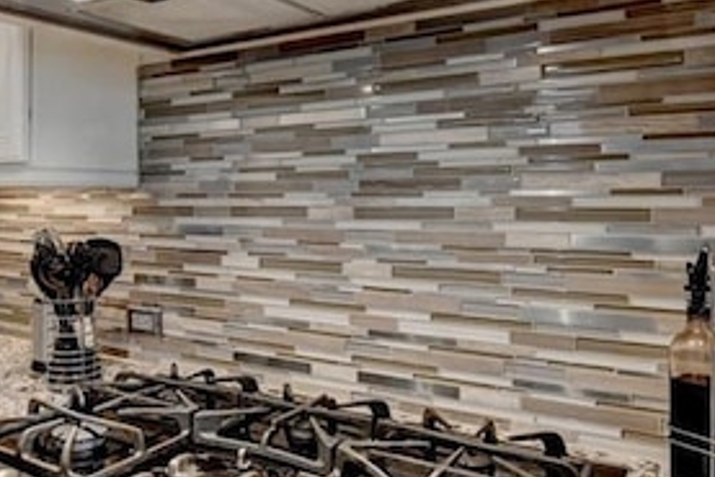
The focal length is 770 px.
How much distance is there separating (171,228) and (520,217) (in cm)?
85

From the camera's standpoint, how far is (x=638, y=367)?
4.05ft

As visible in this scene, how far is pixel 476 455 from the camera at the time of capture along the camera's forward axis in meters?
1.18

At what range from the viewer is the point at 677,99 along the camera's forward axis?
118 centimetres

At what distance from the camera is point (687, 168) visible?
3.86 feet

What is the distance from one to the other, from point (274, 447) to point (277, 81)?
758mm

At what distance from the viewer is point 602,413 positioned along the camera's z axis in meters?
1.27

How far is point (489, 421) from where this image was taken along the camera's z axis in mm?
1281

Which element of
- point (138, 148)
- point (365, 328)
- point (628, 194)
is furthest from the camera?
point (138, 148)

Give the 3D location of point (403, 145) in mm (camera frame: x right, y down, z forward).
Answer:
(81, -176, 1433)

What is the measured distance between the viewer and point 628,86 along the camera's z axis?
1.21m

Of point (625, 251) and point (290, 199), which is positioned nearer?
point (625, 251)

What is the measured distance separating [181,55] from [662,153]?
1.04m

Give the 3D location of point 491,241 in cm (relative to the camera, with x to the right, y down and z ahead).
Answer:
(22, 0, 135)

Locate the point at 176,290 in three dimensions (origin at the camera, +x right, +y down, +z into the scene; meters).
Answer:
(-0.43, 0.12, 1.78)

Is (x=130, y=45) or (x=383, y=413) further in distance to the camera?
(x=130, y=45)

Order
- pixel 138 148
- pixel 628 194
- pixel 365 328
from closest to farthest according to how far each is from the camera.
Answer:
pixel 628 194 < pixel 365 328 < pixel 138 148

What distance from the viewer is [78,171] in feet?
5.45

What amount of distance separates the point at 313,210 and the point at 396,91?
0.97 feet

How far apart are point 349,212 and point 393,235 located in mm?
107

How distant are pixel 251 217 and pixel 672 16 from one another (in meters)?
0.89

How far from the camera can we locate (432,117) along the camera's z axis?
1.40 meters
